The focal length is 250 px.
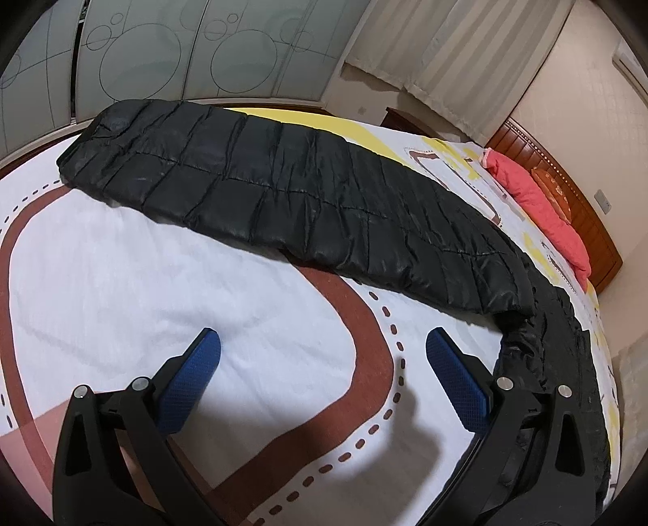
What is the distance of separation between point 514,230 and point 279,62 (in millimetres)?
1934

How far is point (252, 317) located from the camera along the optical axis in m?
0.121

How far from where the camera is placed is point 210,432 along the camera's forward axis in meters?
0.079

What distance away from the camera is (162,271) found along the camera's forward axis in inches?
4.47

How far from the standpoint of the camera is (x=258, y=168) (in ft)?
0.572

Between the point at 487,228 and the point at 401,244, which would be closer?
the point at 401,244

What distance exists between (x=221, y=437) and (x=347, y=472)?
2.37 inches

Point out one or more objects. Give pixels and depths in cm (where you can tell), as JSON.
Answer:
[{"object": "bed sheet", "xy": [122, 263], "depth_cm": 10.4}, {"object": "wooden headboard", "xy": [587, 227]}, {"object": "red pillow", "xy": [543, 206]}]

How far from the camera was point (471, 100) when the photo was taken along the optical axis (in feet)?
3.910

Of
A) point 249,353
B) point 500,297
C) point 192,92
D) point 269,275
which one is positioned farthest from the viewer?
point 192,92

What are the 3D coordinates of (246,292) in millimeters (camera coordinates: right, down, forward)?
(-42, 15, 128)

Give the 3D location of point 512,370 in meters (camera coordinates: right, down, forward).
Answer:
(0.151, 0.086, 0.145)

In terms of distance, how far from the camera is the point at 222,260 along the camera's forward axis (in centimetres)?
13.3

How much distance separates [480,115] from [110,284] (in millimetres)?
1884

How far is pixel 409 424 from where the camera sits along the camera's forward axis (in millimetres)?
114

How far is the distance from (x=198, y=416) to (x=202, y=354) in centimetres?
2.9

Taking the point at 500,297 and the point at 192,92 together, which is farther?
the point at 192,92

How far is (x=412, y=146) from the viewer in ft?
1.585
